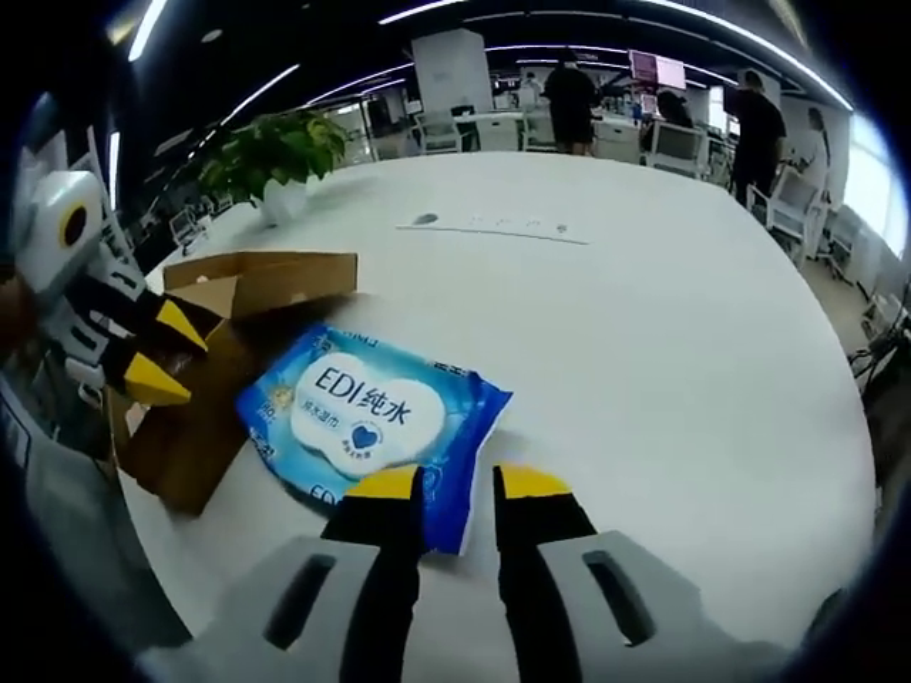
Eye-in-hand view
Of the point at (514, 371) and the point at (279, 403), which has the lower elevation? the point at (514, 371)
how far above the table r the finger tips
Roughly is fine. 0.05 m
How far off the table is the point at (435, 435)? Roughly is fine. 0.03 m
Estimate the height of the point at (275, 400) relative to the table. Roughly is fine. 0.03 m
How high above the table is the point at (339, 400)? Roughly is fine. 0.04 m
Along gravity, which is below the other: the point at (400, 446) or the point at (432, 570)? the point at (432, 570)
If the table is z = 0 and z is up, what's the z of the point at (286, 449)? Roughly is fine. 0.03 m
